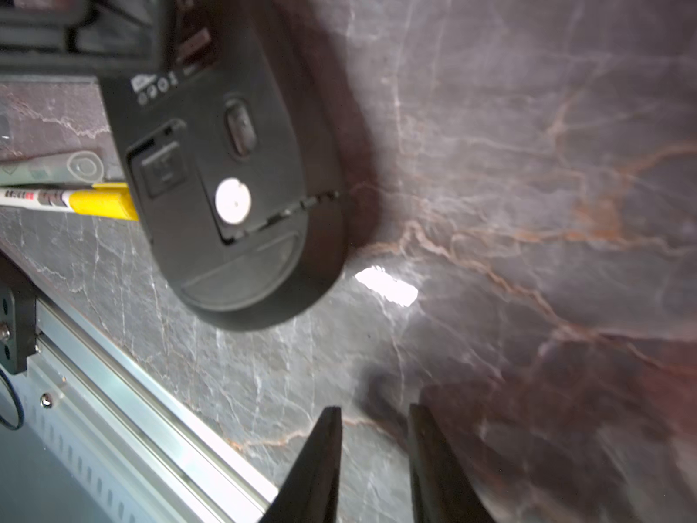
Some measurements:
Before approaching the black wireless mouse at x=270, y=181, the arm must first move 0.02m to the left and 0.07m up.
To grasp the yellow-capped white marker at x=72, y=201, the jaws have to slide left.
Centering the tool tip on the receiver at x=163, y=168 calls for a sideways translation of 0.06m to the left.
Viewed through the wrist-mounted camera, the receiver at x=163, y=168 is displaced vertically from the gripper's boresight by 0.07m up.
Along the tool axis, the yellow-capped white marker at x=72, y=201 sits beyond the tool tip by 0.07m.
